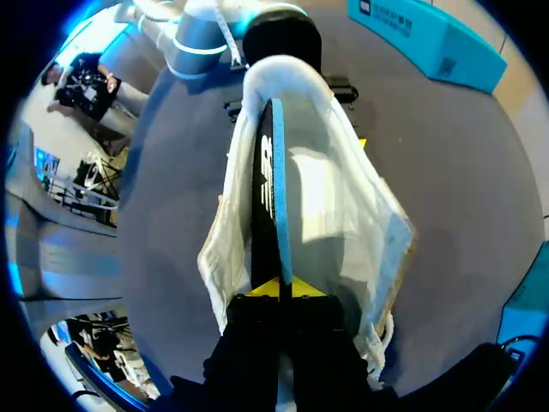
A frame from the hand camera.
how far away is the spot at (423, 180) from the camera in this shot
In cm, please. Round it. 16 centimetres
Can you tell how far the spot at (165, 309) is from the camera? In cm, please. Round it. 18 centimetres
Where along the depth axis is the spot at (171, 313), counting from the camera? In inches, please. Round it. 7 inches
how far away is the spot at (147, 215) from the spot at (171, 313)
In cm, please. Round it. 15 centimetres
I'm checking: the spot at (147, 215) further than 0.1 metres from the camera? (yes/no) Yes
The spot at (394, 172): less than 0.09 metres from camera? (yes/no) No
